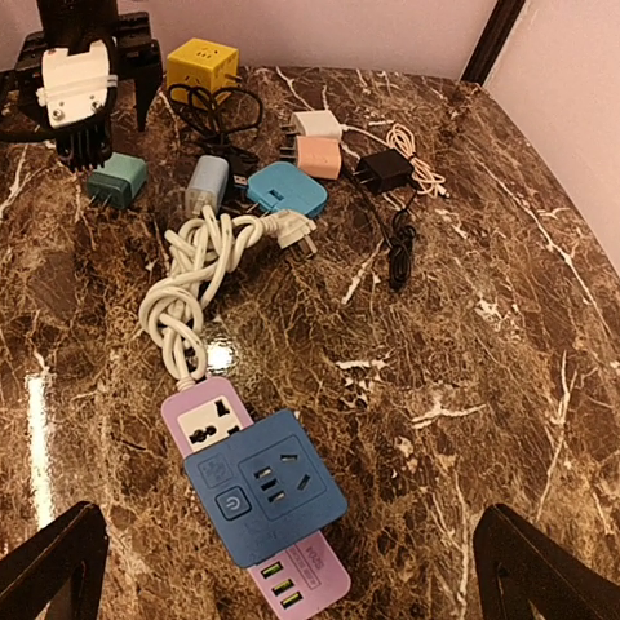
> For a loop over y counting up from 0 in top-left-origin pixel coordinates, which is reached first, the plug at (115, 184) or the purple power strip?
the plug
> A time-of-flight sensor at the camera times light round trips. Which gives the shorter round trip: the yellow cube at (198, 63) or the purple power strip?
the purple power strip
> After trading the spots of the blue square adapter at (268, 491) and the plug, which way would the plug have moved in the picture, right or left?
right
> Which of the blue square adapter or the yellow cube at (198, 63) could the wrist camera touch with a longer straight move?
the yellow cube
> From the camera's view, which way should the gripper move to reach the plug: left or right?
left
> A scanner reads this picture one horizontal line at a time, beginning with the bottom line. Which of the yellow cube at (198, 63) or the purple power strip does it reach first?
the purple power strip
